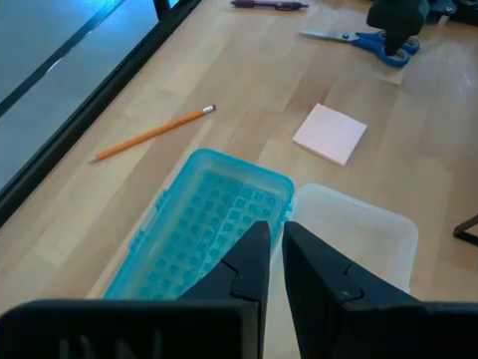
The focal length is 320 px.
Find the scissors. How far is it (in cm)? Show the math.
Location: (365, 40)
Opposite edges: (305, 31), (413, 54)
Size in pixels = sqrt((413 - 305)**2 + (54 - 31)**2) = 110 px
Physical size ~ 17.9 cm
Depth = focal length * physical size / size in pixels = 320 * 17.9 / 110 = 52.1 cm
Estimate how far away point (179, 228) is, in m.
0.377
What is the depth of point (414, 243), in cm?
35.0
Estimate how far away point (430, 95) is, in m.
0.474
